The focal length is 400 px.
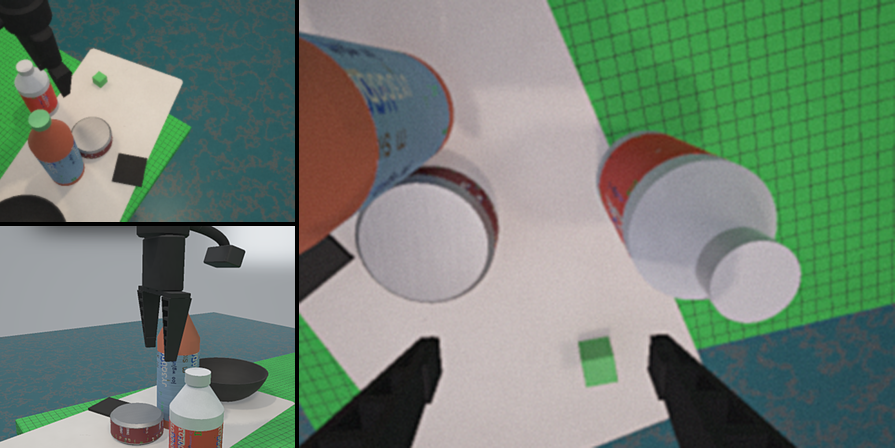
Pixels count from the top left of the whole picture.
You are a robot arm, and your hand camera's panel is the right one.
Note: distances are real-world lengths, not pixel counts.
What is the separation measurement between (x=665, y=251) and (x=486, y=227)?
0.12 meters

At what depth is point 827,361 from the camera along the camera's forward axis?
1.46 m

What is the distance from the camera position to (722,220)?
0.15m

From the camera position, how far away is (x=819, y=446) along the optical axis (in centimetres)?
159.5

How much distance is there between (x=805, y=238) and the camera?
1.019 feet

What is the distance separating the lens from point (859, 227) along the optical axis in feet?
1.03

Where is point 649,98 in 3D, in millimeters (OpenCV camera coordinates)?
(32, -80, 259)

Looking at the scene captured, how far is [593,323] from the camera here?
1.019 feet

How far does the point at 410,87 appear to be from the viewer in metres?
0.17

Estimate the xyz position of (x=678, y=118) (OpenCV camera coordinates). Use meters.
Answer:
(0.052, -0.069, 0.267)

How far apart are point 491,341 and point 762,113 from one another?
0.25m

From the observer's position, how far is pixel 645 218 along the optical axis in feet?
0.56
